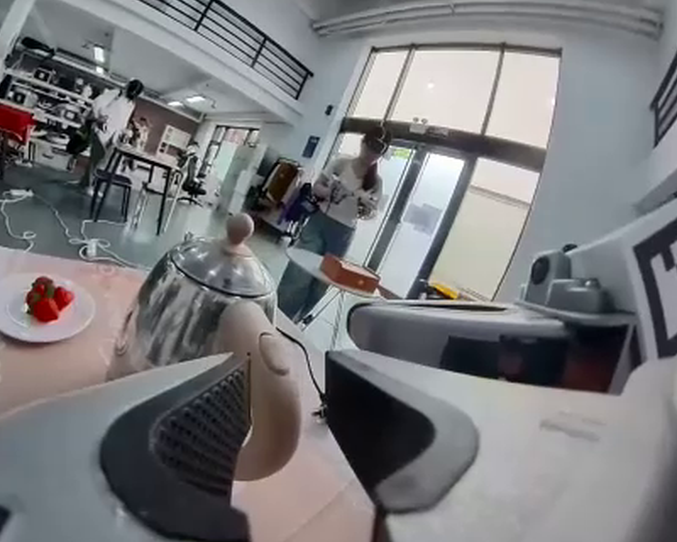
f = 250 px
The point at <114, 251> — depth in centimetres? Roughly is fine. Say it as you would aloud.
One hundred forty-eight centimetres
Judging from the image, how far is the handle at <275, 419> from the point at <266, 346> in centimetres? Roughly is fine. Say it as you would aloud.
Four centimetres
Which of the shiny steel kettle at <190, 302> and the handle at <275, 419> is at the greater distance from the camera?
The shiny steel kettle
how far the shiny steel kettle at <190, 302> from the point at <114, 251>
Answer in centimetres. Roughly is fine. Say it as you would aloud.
Two hundred six centimetres
